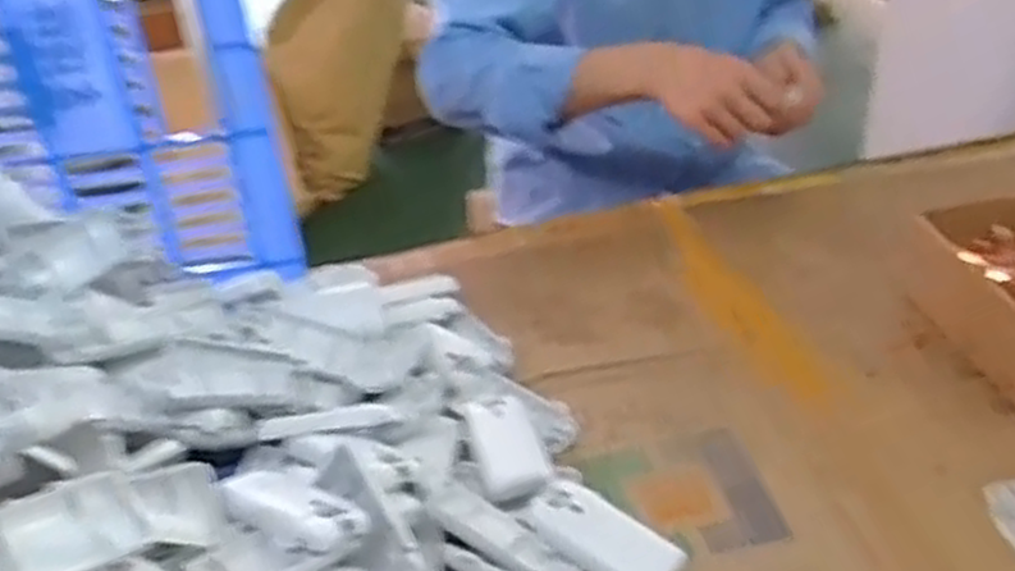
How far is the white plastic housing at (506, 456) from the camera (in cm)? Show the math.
Edge pixels: (488, 395), (527, 498)
Real span ≈ 7.3 cm
Span in the image = √((527 − 488)² + (498 − 395)²) = 110 px
Focal length ≈ 970 px
Depth = focal length × real span / span in the image = 970 × 7.3 / 110 = 64.4 cm
